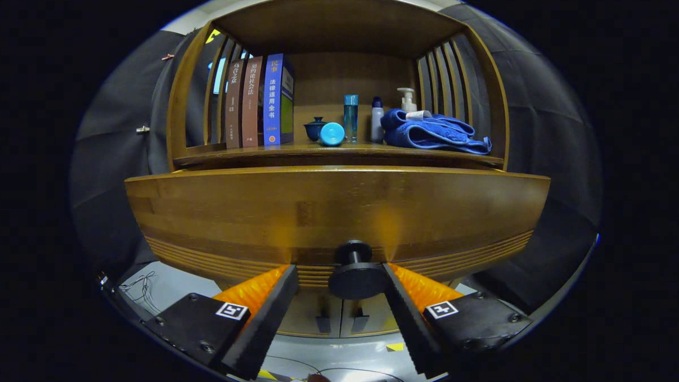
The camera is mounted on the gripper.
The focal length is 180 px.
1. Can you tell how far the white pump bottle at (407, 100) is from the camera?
It's 41.2 centimetres away.
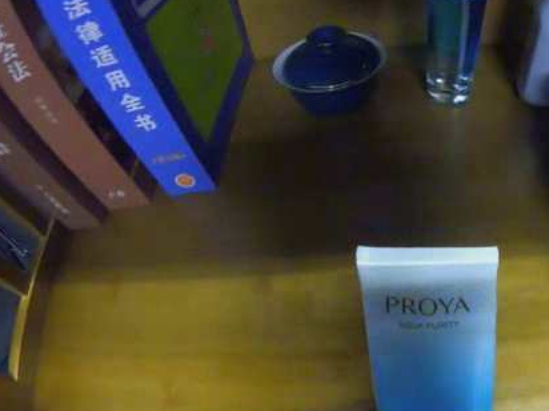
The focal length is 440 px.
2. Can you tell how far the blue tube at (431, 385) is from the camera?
It's 10.3 centimetres away.
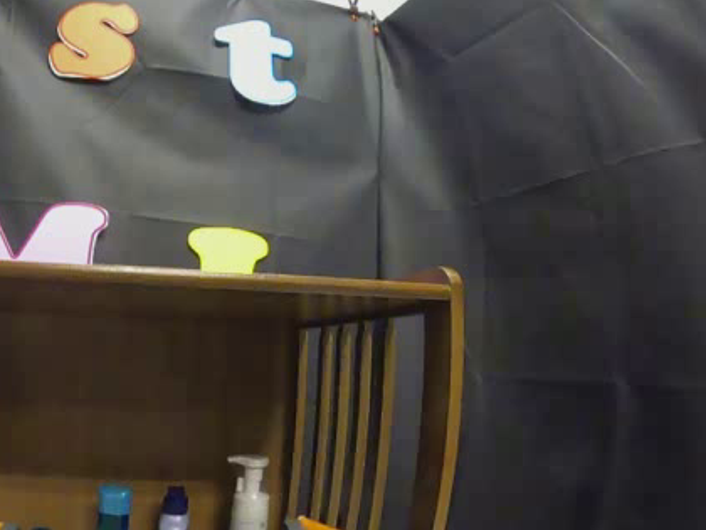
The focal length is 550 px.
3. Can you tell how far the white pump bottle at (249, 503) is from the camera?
It's 56.2 centimetres away.
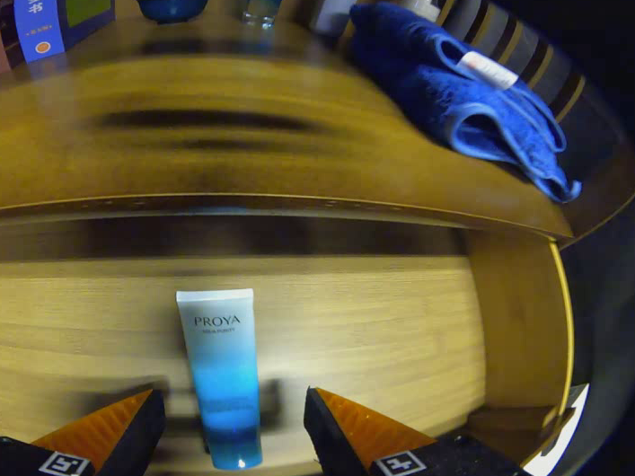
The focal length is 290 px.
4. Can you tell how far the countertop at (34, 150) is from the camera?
It's 6.9 centimetres away.
